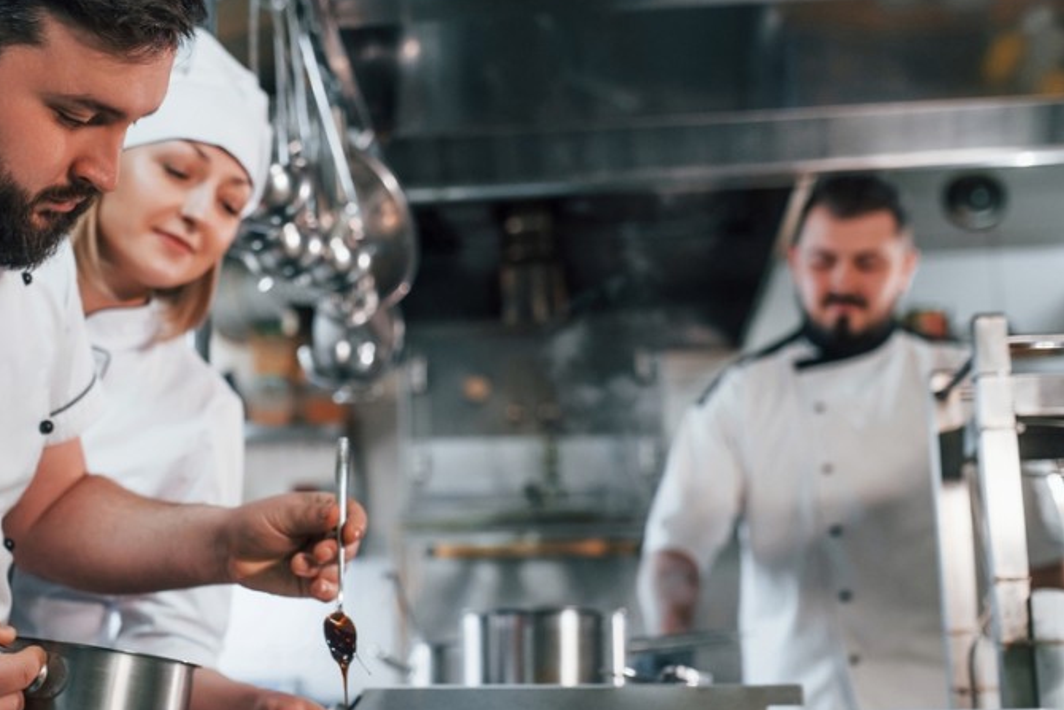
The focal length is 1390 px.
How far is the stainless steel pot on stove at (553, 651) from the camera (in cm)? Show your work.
Edge pixels: (462, 645), (626, 645)
Physical size ≈ 24.6 cm
Size in pixels = 626 - 462 = 164 px
Depth = focal length * physical size / size in pixels = 1390 * 24.6 / 164 = 208.5 cm
